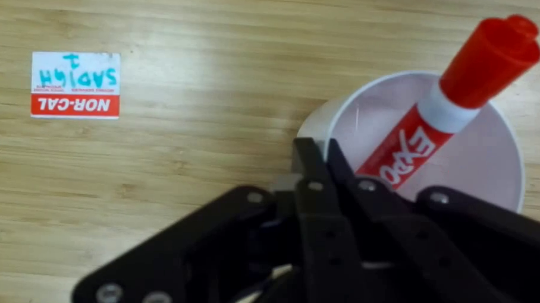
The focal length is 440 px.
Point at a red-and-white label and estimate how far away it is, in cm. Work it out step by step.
Position in the image: (76, 85)
Edges: (32, 85), (120, 86)
Apparent size = sqrt((120 - 32)^2 + (86 - 85)^2) = 88 px
Physical size: about 5.0 cm
Distance from the camera = focal length * physical size / apparent size = 440 * 5.0 / 88 = 25.0 cm
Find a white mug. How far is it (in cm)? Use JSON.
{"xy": [486, 157], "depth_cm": 18.8}
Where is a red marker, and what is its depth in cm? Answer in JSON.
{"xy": [408, 145], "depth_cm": 15.8}
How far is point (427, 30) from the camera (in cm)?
25.6
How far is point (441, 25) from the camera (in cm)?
25.6
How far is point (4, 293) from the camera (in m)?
0.250
